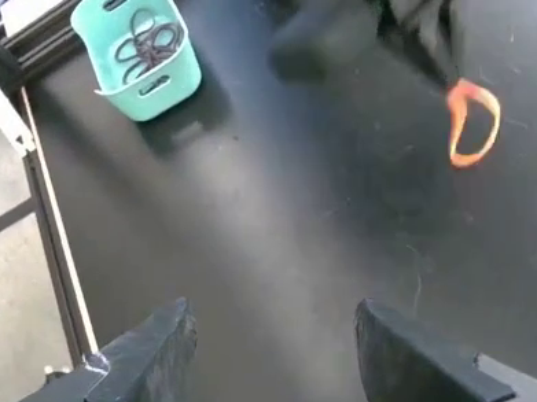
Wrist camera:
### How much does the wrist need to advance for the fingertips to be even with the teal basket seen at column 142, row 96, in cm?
~34.6 centimetres

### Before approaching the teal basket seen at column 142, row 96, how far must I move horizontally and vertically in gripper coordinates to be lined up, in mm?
Left by 104 millimetres; up by 39 millimetres

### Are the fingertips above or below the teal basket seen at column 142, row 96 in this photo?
Below

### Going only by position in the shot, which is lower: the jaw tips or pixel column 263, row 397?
Pixel column 263, row 397

